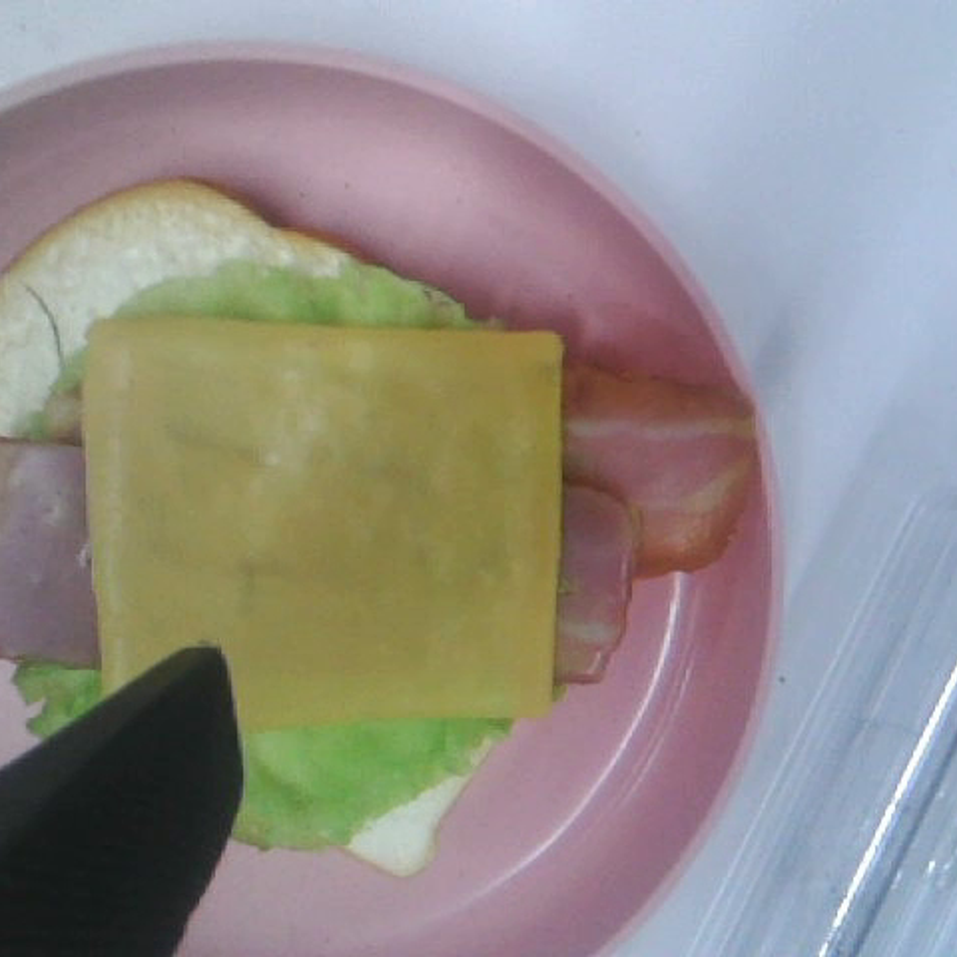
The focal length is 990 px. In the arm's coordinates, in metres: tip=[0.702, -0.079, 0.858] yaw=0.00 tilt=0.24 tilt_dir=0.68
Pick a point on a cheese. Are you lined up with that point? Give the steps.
Cheese: pixel (321, 517)
Going straight down, the gripper lands at: (514, 515)
Gap right in the image ≈ -0.036 m
Gap up in the image ≈ 0.002 m
Image right, in the arm's axes = (cos(yaw), sin(yaw)) = (cos(0.00), sin(0.00)) = (1.000, 0.000)
Image up, in the arm's axes = (-sin(yaw), cos(yaw)) = (0.000, 1.000)
Move = gap right * image right + gap up * image up = -0.036 * (1.000, 0.000) + 0.002 * (0.000, 1.000) = (-0.036, 0.002) m
Target = tip + move = (0.702, -0.079) + (-0.036, 0.002) = (0.666, -0.077) m
Distance to move = sqrt((-0.036)^2 + 0.002^2) = 0.036 m
Lined up (within 0.02 m)? 0.036 >= 0.02, so no
